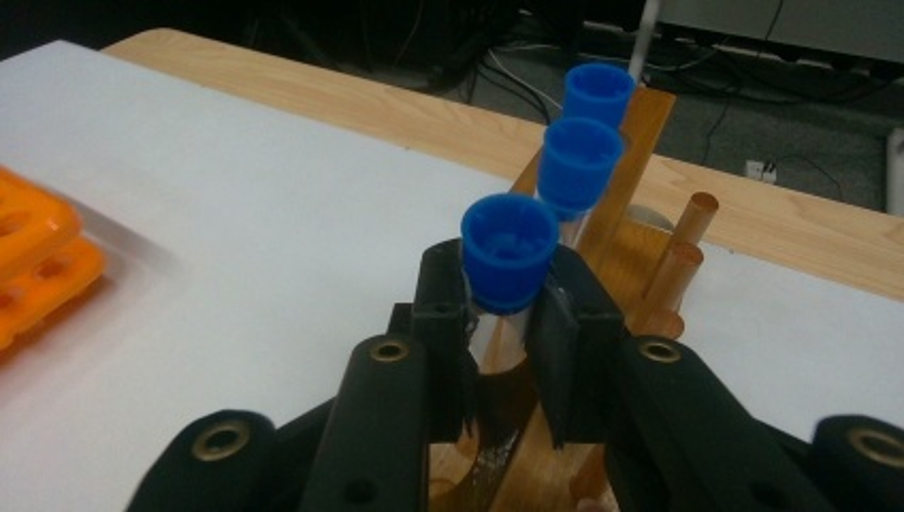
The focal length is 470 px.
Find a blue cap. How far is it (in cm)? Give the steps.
Location: (510, 229)
Endpoints: (509, 195), (509, 312)
Size in the image = 312 - 195 = 117 px
Physical size: about 2.0 cm
Depth = focal length * physical size / size in the image = 470 * 2.0 / 117 = 8.0 cm
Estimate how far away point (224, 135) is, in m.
0.327
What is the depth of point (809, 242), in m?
0.270
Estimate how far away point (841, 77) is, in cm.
157.9
